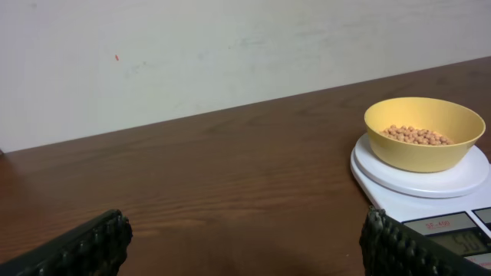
The straight-line distance between the gripper tips and the bowl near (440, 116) is 34 centimetres.
The distance from the camera to the display near (462, 242) is 23 centimetres.
To line the gripper up with the display near (462, 242), it should move 20 centimetres right and 11 centimetres down.
From the end effector fingertips to the scale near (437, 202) it is 26 centimetres.
